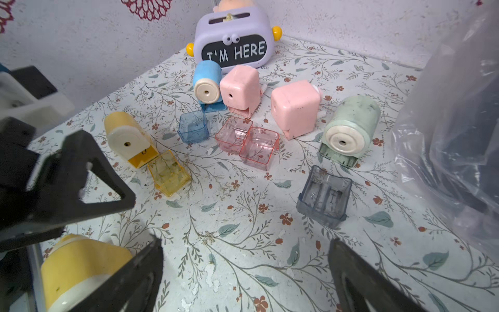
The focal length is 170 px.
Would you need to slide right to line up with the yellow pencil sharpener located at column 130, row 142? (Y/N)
N
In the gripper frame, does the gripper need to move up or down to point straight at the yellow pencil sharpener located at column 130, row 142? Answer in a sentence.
In the gripper frame, pointing straight at the yellow pencil sharpener located at column 130, row 142 requires the gripper to move down.
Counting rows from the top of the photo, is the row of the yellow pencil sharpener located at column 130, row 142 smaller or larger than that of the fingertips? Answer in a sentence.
The row number is smaller for the yellow pencil sharpener located at column 130, row 142.
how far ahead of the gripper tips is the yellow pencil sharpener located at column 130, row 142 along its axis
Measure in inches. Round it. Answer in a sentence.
The along-axis distance from the fingertips to the yellow pencil sharpener located at column 130, row 142 works out to 8 inches.
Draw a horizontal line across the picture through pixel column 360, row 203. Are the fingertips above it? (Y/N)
N.
